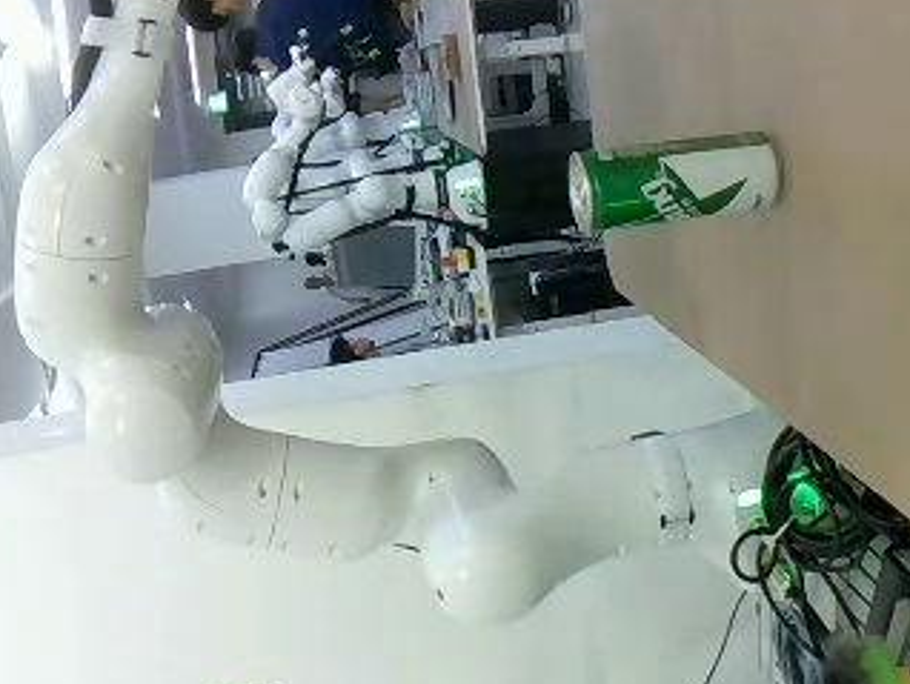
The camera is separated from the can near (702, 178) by 0.642 metres.
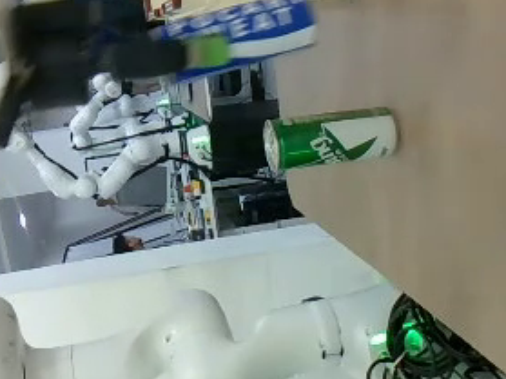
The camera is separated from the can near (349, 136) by 0.642 metres.
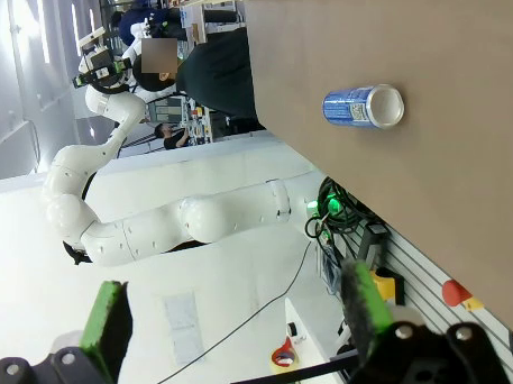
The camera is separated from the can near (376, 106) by 0.463 metres.
